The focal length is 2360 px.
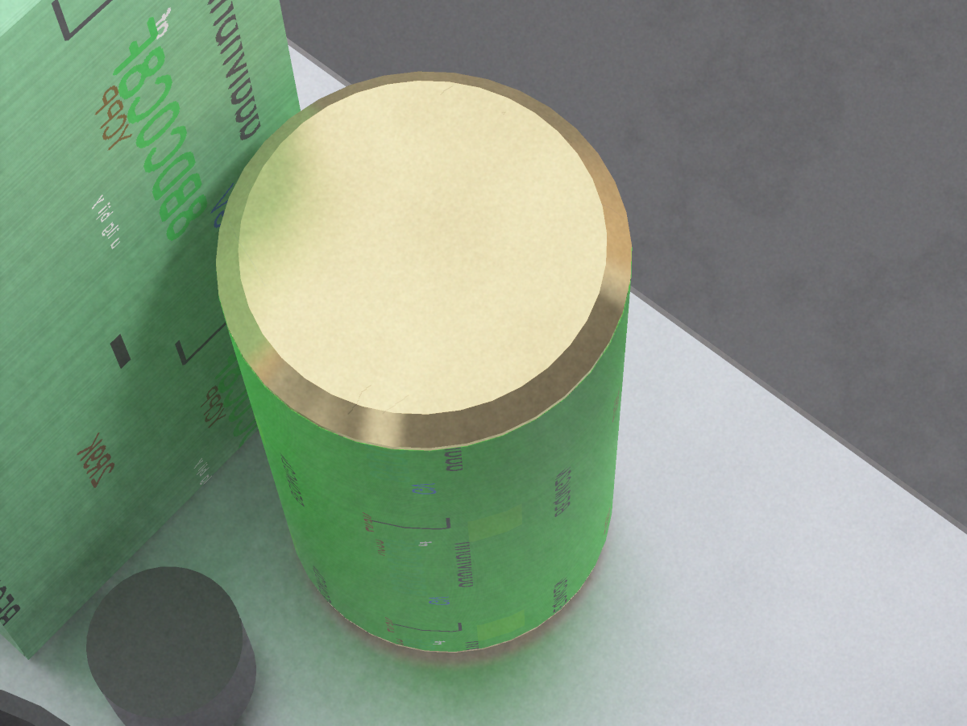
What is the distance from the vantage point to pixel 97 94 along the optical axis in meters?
0.34

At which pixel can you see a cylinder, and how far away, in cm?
(171, 651), 44.8 cm

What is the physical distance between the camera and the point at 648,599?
474mm

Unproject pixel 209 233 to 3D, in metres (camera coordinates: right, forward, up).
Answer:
(-0.047, 0.408, 0.022)

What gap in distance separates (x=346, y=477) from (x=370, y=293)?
0.03 m

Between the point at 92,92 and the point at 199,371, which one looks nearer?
the point at 92,92

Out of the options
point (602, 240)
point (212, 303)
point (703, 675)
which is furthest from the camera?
point (703, 675)

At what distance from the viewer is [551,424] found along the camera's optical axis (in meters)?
0.37

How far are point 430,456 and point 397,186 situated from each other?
0.144ft

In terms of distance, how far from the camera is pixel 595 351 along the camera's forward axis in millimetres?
366

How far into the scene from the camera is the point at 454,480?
1.233 ft

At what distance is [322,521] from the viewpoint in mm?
413

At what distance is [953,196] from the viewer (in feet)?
4.01

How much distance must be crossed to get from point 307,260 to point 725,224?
0.86m

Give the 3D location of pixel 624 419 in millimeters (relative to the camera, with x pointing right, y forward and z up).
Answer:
(29, 489, -12)

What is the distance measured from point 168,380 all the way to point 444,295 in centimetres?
8.7

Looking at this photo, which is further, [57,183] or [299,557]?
[299,557]

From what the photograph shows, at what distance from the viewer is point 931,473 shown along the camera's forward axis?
1.16m
